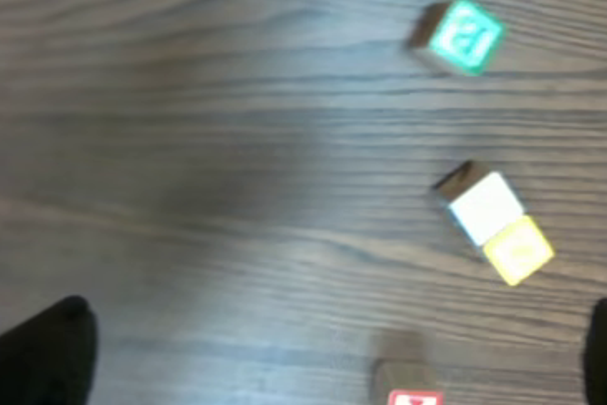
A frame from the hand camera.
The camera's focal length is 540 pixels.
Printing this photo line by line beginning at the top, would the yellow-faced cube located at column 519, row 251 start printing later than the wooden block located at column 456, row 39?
yes
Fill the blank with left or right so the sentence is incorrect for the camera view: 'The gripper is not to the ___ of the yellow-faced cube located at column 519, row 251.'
left
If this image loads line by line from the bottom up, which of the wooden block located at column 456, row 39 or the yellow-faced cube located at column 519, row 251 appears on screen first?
the yellow-faced cube
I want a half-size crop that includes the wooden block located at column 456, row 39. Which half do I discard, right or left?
left
